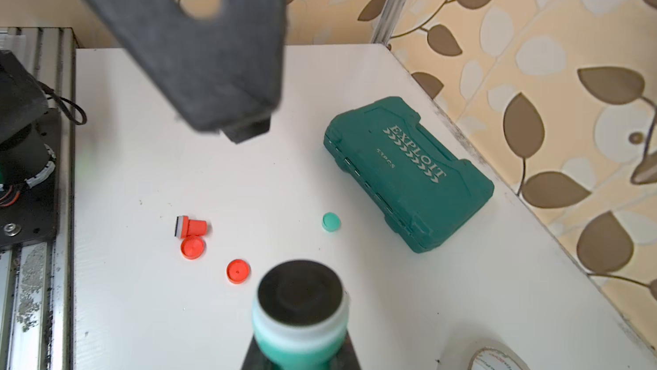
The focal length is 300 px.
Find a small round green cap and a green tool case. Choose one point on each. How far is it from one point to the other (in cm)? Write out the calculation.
Small round green cap: at (331, 222), depth: about 43.0 cm
Green tool case: at (410, 175), depth: about 45.0 cm
Difference in the image plane: about 13.7 cm
Depth difference = 45.0 - 43.0 = 2.0 cm
Total distance = sqrt(difference in the image plane^2 + depth difference^2) = sqrt(13.7^2 + 2.0^2) = 13.8 cm
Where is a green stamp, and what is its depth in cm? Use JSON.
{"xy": [299, 339], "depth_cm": 7.4}
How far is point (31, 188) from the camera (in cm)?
35.9
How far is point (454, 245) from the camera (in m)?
0.459
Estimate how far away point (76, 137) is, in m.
0.425
